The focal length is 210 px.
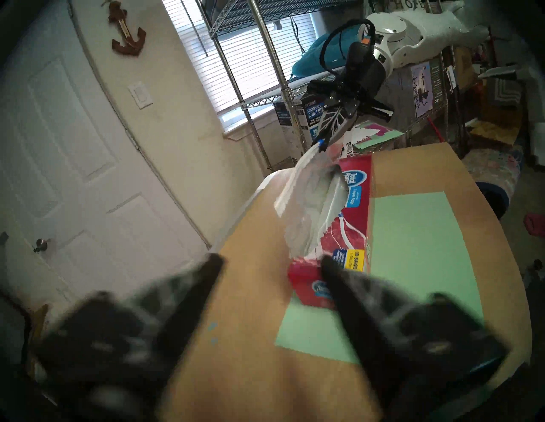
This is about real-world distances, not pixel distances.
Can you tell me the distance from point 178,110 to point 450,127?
1.890 meters

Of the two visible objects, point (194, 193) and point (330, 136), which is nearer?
point (330, 136)

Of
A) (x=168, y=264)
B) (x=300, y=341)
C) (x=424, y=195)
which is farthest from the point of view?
(x=168, y=264)

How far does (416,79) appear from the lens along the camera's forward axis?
0.948m

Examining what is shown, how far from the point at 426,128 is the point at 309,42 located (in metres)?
1.221

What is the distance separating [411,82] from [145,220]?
5.267 feet

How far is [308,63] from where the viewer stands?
1.011 metres

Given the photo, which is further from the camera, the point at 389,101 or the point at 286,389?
the point at 389,101

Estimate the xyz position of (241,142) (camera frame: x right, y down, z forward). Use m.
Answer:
(-0.168, -0.377, 1.142)

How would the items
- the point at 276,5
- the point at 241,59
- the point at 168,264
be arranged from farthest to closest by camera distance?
the point at 168,264 → the point at 241,59 → the point at 276,5

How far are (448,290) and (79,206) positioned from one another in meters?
1.354

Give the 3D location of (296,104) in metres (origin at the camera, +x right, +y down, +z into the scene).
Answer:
(0.094, -0.398, 0.756)

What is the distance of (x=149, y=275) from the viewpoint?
3.875 feet

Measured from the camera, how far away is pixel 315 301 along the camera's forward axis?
0.766 ft

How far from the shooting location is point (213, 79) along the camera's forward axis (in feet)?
3.378

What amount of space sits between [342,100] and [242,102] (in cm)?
80.8

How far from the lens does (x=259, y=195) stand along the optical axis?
1.805 ft

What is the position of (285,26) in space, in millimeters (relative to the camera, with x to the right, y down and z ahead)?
(85, -1110, 1100)

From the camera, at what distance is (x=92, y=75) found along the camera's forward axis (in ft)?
2.384

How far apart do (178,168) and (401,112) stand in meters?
1.287

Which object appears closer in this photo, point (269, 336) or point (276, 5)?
point (269, 336)

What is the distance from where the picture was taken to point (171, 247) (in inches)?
46.83

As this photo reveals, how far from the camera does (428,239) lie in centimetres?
25.6
